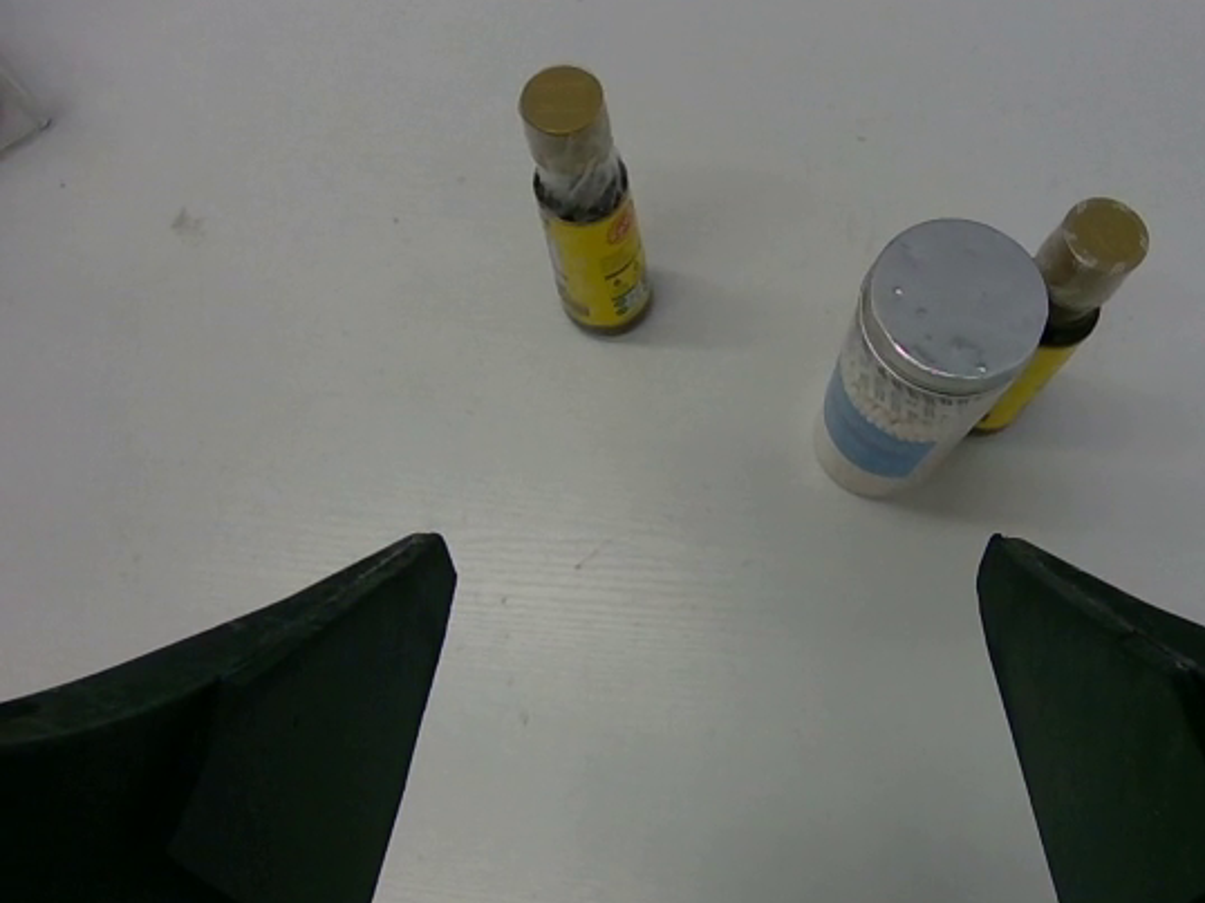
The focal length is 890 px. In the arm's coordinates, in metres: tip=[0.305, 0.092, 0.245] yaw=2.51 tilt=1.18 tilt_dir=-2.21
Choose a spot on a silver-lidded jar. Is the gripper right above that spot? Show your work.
Silver-lidded jar: pixel (930, 355)
Where the gripper would land: (708, 656)
Offset right in the image ≈ 0.068 m
Offset up in the image ≈ 0.080 m
Image right, in the arm's axes = (cos(yaw), sin(yaw)) = (cos(2.51), sin(2.51)) = (-0.807, 0.590)
Image up, in the arm's axes = (-sin(yaw), cos(yaw)) = (-0.590, -0.807)
Move = offset right * image right + offset up * image up = 0.068 * (-0.807, 0.590) + 0.080 * (-0.590, -0.807) = (-0.102, -0.024) m
New position = tip + move = (0.305, 0.092) + (-0.102, -0.024) = (0.203, 0.068) m
Length of the move = sqrt((-0.102)^2 + (-0.024)^2) = 0.105 m
Lined up (within 0.02 m)? 0.105 >= 0.02, so no
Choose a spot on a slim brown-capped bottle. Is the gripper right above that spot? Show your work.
Slim brown-capped bottle: pixel (587, 209)
Where the gripper would land: (708, 656)
Offset right in the image ≈ -0.045 m
Offset up in the image ≈ 0.153 m
Image right, in the arm's axes = (cos(yaw), sin(yaw)) = (cos(2.51), sin(2.51)) = (-0.807, 0.590)
Image up, in the arm's axes = (-sin(yaw), cos(yaw)) = (-0.590, -0.807)
Move = offset right * image right + offset up * image up = -0.045 * (-0.807, 0.590) + 0.153 * (-0.590, -0.807) = (-0.054, -0.150) m
New position = tip + move = (0.305, 0.092) + (-0.054, -0.150) = (0.251, -0.058) m
Length of the move = sqrt((-0.054)^2 + (-0.150)^2) = 0.159 m
Lined up (within 0.02 m)? 0.159 >= 0.02, so no
